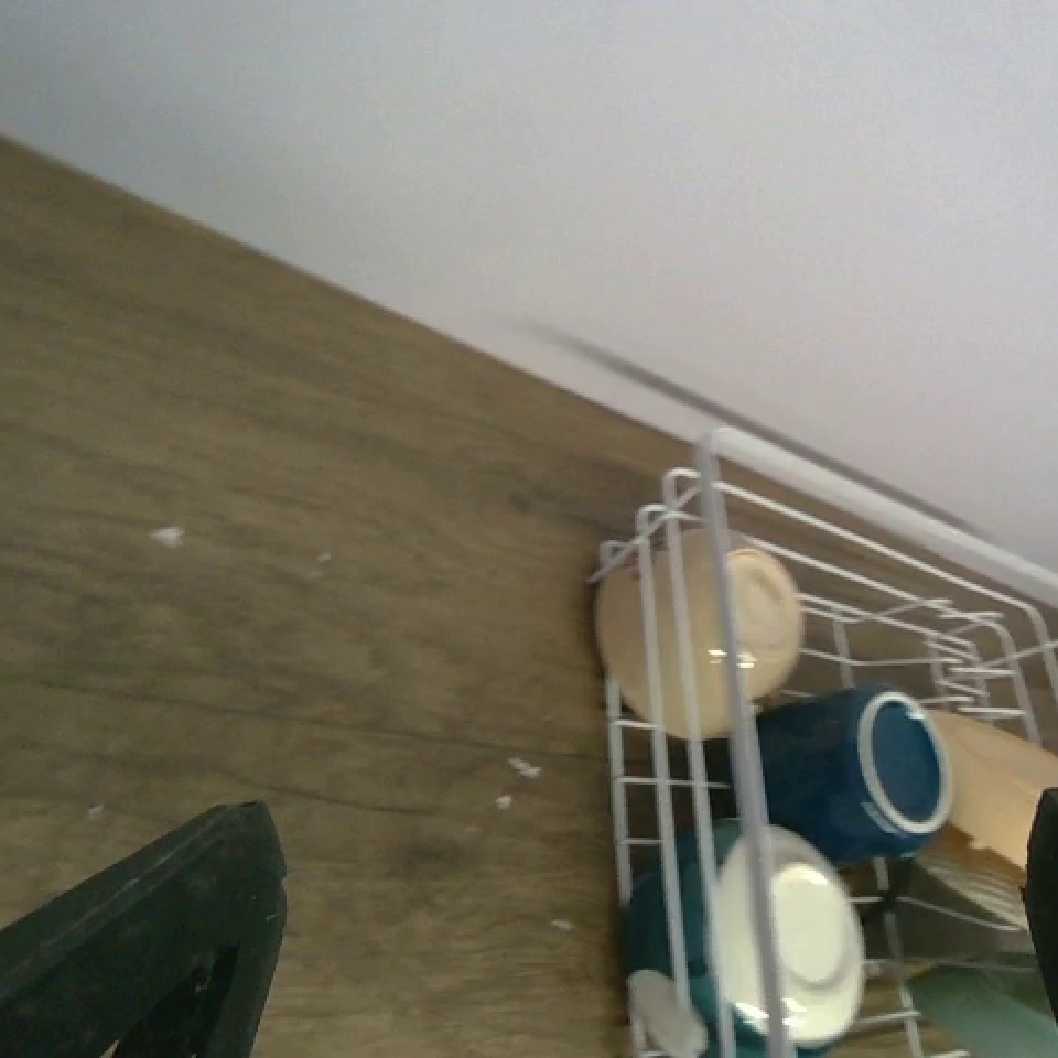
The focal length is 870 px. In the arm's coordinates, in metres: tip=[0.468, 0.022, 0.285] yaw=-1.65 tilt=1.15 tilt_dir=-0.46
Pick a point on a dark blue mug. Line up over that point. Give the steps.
Dark blue mug: pixel (856, 772)
Going straight down, the gripper lands at: (102, 1011)
Error right in the picture ≈ 0.271 m
Error up in the picture ≈ 0.107 m
Picture right, in the arm's axes = (cos(yaw), sin(yaw)) = (cos(-1.65), sin(-1.65)) = (-0.079, -0.997)
Picture up, in the arm's axes = (-sin(yaw), cos(yaw)) = (0.997, -0.079)
Move = error right × picture right + error up × picture up = 0.271 × (-0.079, -0.997) + 0.107 × (0.997, -0.079) = (0.085, -0.279) m
Target = tip + move = (0.468, 0.022) + (0.085, -0.279) = (0.553, -0.257) m
Length of the move = √(0.085² + (-0.279)²) = 0.292 m
Lined up before the move (within 0.02 m)? 0.292 ≥ 0.02, so no
